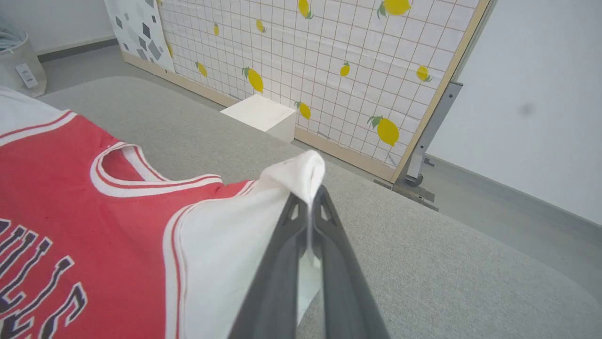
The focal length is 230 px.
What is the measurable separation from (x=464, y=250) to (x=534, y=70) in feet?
2.301

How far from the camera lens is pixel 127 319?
174 millimetres

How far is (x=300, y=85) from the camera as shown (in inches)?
35.42

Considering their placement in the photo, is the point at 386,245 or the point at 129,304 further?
the point at 386,245

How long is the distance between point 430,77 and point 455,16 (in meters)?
0.155

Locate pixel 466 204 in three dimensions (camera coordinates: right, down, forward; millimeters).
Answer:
(627, 141, 871)

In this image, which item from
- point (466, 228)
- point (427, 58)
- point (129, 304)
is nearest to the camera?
point (129, 304)

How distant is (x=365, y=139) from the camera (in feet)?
2.871

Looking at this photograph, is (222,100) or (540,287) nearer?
(540,287)

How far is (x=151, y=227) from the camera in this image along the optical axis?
0.220 m

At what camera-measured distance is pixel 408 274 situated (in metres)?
0.266

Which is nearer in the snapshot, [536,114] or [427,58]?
[427,58]

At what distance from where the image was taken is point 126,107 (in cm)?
45.4

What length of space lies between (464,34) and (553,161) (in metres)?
0.562

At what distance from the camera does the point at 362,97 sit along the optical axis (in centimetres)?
79.5

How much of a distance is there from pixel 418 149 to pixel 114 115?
0.951 m

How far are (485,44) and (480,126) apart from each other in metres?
0.272

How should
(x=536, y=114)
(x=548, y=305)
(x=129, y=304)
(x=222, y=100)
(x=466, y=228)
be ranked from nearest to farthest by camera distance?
1. (x=129, y=304)
2. (x=548, y=305)
3. (x=466, y=228)
4. (x=536, y=114)
5. (x=222, y=100)

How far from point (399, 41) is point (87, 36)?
6.823 feet

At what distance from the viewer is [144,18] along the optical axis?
1164 millimetres

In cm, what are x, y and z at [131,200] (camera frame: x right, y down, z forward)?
(-18.1, 3.6, 24.4)

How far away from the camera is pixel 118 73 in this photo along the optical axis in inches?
54.62

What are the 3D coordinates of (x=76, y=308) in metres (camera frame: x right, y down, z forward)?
(-0.180, 0.113, 0.175)
